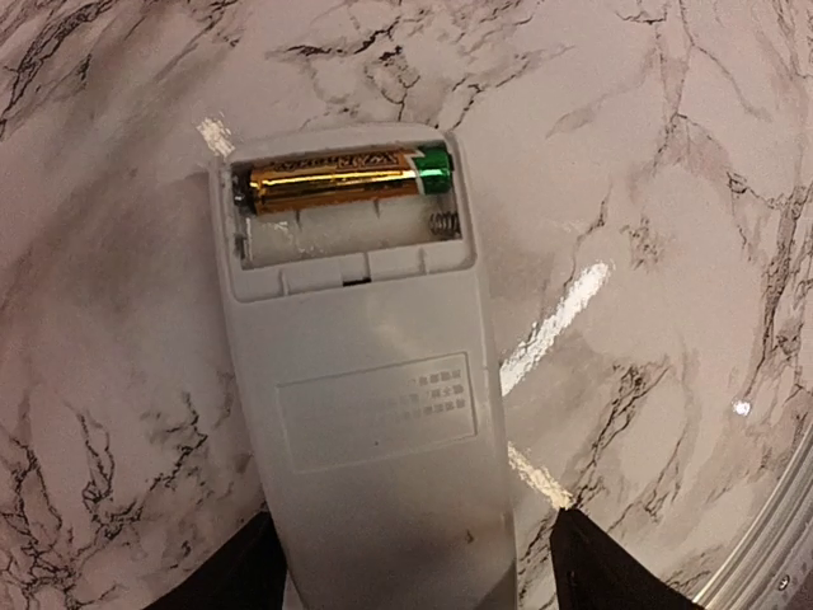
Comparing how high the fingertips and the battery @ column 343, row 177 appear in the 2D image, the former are lower.
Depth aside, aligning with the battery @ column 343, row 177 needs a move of 2 centimetres left and 8 centimetres up.
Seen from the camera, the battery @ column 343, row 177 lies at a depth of 8 centimetres.
